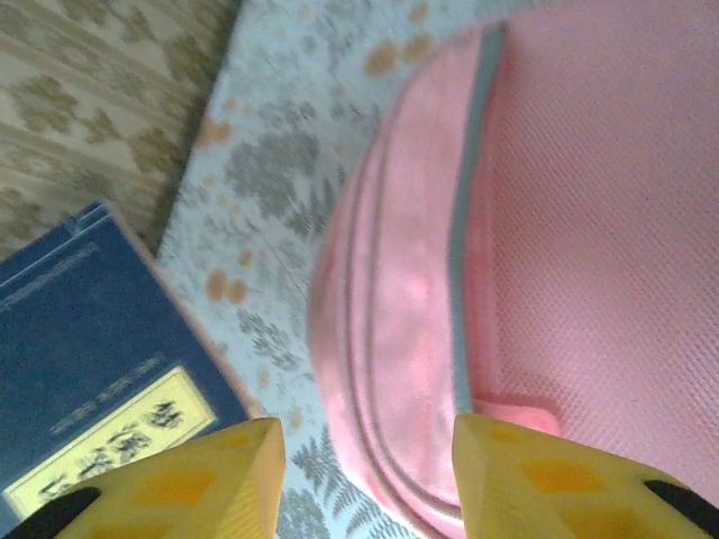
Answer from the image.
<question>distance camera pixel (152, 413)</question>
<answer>Estimated at 7.8 in.</answer>
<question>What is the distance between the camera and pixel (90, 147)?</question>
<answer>Estimated at 22.4 in.</answer>
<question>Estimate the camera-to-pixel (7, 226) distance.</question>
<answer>It's about 20.7 in away.</answer>
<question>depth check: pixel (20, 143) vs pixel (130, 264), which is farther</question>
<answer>That would be pixel (20, 143).</answer>
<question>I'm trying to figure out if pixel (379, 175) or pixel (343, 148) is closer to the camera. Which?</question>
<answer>Pixel (379, 175) is closer.</answer>
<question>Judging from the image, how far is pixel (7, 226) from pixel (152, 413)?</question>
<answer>Best guess: 19.1 in.</answer>
